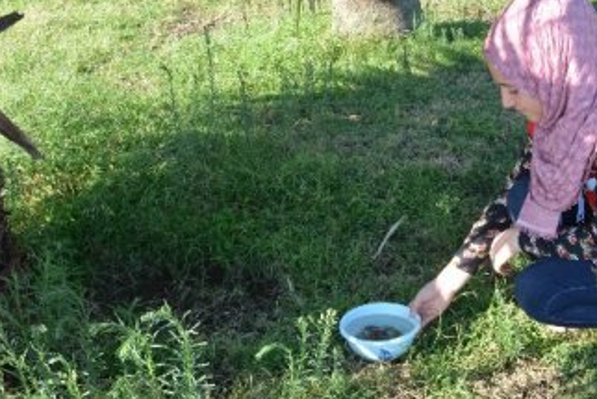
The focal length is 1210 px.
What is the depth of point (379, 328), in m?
3.27
